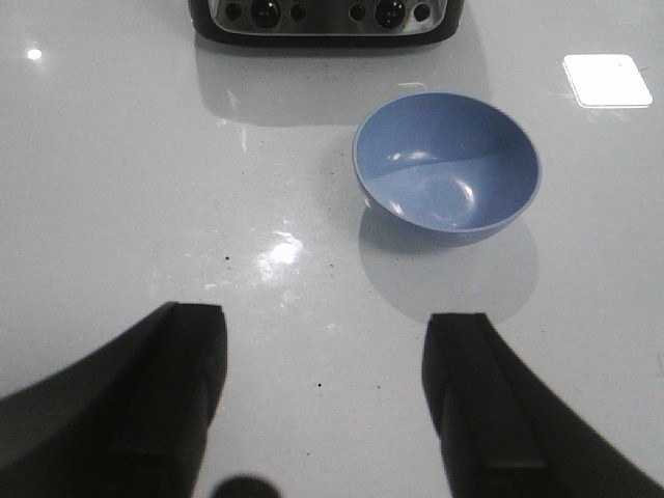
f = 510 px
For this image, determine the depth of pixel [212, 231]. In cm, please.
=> 38.8
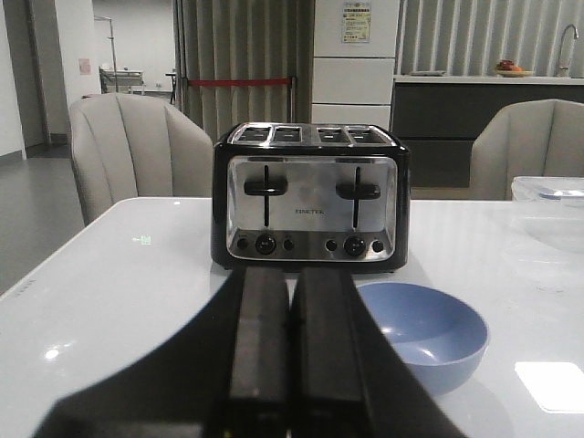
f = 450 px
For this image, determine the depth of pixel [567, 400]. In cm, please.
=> 37.9
